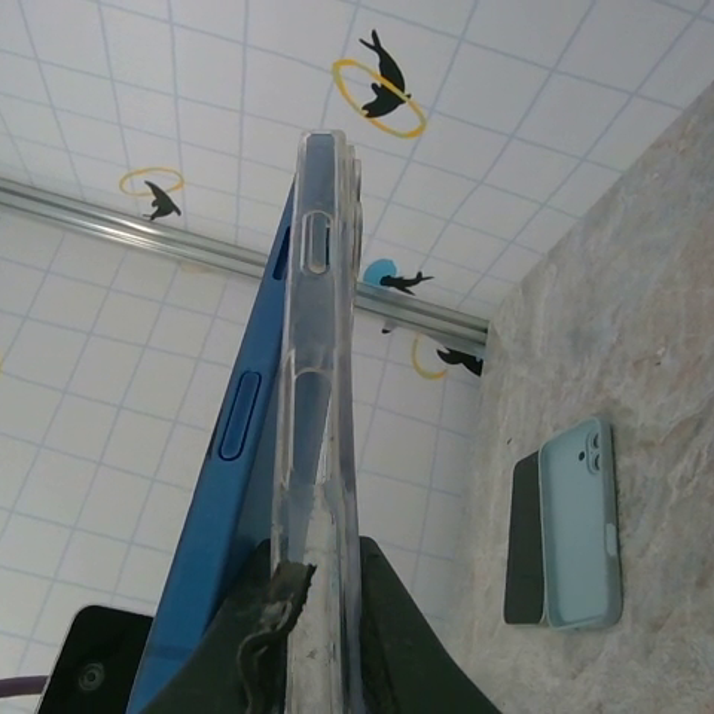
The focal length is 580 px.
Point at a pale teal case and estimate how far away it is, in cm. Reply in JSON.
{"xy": [576, 461], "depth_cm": 45.6}
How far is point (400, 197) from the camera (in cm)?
66.5
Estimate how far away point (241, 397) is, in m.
0.099
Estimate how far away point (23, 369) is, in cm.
75.8
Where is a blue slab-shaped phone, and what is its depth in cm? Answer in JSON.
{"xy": [229, 512], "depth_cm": 8.5}
